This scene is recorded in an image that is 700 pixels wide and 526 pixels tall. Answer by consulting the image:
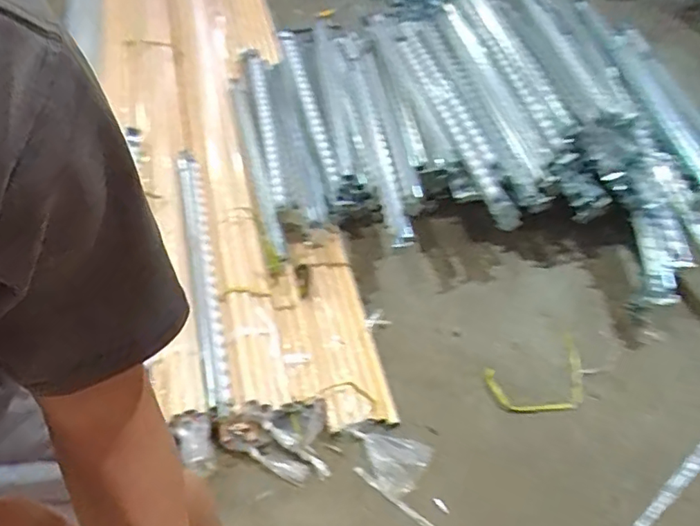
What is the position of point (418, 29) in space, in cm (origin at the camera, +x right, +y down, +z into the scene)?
(28.4, -96.4, 223.9)

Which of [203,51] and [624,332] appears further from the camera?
[203,51]

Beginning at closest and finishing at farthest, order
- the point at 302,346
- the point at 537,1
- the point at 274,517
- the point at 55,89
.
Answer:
the point at 55,89
the point at 274,517
the point at 302,346
the point at 537,1

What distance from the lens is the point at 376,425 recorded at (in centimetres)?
129.3

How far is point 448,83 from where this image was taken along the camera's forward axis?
6.023 feet

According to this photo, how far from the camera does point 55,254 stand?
229 millimetres

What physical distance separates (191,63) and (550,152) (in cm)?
154.5

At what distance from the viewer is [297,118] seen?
1856 mm

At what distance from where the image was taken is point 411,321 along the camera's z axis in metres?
1.60

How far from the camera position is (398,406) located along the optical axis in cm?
138.5

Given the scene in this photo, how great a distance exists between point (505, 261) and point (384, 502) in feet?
2.84

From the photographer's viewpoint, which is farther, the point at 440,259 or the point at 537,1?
the point at 537,1

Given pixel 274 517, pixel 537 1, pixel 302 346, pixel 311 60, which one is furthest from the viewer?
pixel 537 1

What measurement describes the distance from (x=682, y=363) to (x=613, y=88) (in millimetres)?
906

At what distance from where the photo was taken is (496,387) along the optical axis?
1403mm

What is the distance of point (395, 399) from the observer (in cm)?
140.0

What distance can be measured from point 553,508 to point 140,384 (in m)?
1.15

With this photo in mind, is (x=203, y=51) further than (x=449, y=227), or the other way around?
(x=203, y=51)

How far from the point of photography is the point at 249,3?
2.56 metres

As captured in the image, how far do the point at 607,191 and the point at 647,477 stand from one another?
2.466 ft

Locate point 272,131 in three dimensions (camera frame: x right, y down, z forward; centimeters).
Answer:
(-26.1, -44.3, 183.2)

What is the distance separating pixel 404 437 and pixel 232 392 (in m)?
0.42

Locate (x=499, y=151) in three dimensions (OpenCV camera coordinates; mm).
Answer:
(428, -319, 1557)
